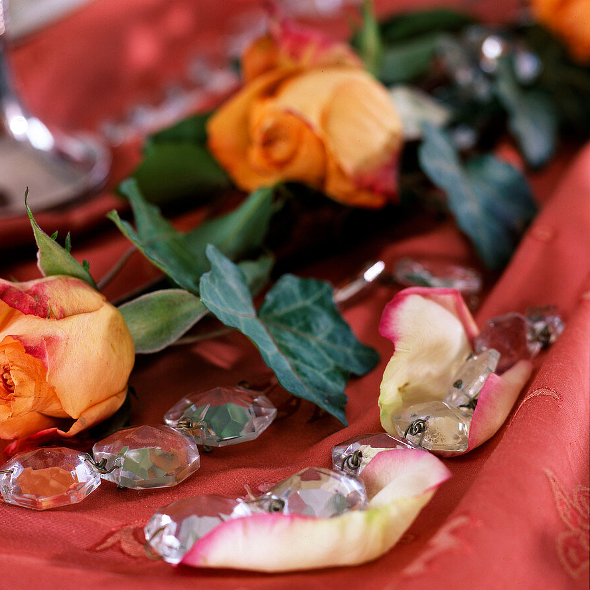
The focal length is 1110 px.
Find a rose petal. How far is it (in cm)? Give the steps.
Pixel: (330, 534)
Edge pixels: (183, 563), (448, 475)
Apparent size = √((448 - 183)² + (563 - 475)²) = 279 px
Actual size ≈ 4.4 cm
Depth = focal length × actual size / apparent size = 1110 × 4.4 / 279 = 17.5 cm
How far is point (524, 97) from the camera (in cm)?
31.4
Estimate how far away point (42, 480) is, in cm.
19.2
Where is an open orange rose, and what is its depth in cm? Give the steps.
Pixel: (310, 122)
Edge pixels: (239, 91), (395, 161)
Apparent size = √((395 - 239)² + (161 - 91)²) = 171 px
Actual size ≈ 3.8 cm
Depth = focal length × actual size / apparent size = 1110 × 3.8 / 171 = 24.7 cm
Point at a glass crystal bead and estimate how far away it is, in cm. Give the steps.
Pixel: (223, 416)
Edge pixels: (164, 419), (275, 410)
Apparent size = √((275 - 164)² + (419 - 410)²) = 111 px
Actual size ≈ 2.1 cm
Depth = focal length × actual size / apparent size = 1110 × 2.1 / 111 = 21.0 cm
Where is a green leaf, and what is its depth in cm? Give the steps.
Pixel: (291, 332)
Edge pixels: (208, 256), (346, 376)
Apparent size = √((346 - 208)² + (376 - 256)²) = 183 px
Actual size ≈ 3.5 cm
Depth = focal length × actual size / apparent size = 1110 × 3.5 / 183 = 21.2 cm
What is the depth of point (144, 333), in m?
0.207
